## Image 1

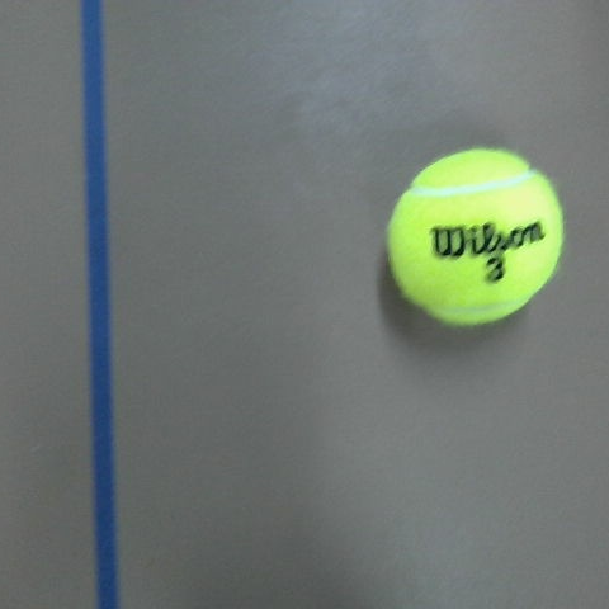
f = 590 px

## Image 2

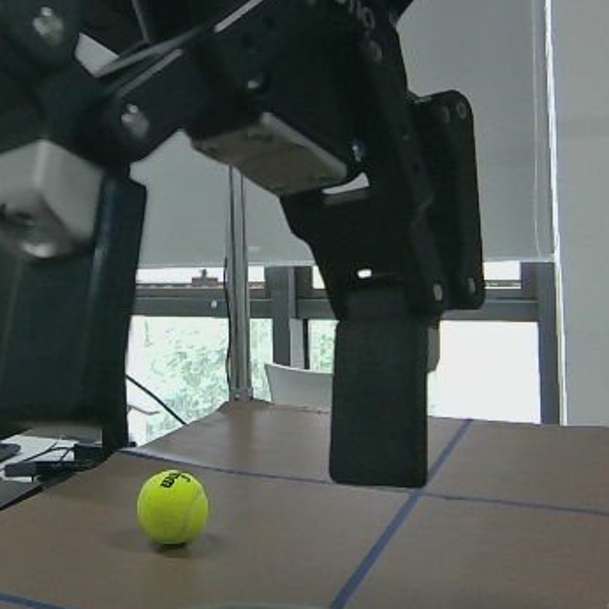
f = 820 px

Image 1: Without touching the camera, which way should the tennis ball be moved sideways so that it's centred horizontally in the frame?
Left.
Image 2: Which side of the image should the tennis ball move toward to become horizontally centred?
Right.
